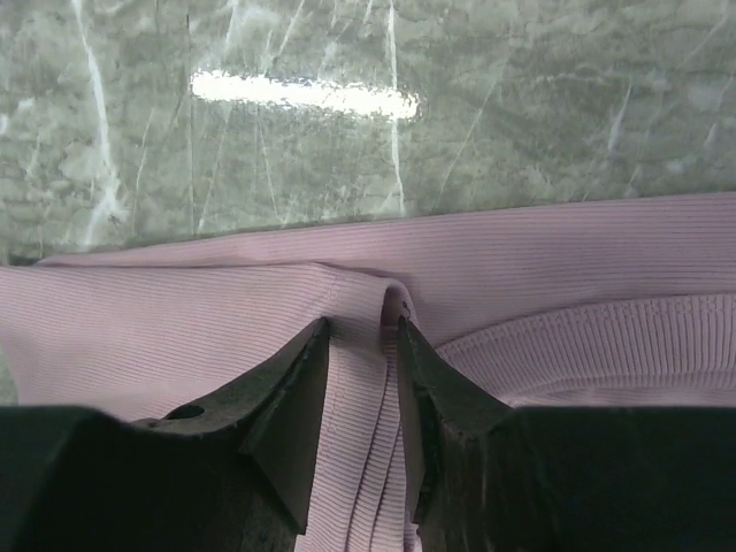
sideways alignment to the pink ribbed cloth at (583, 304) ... 70 millimeters to the right
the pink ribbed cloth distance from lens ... 141 millimeters
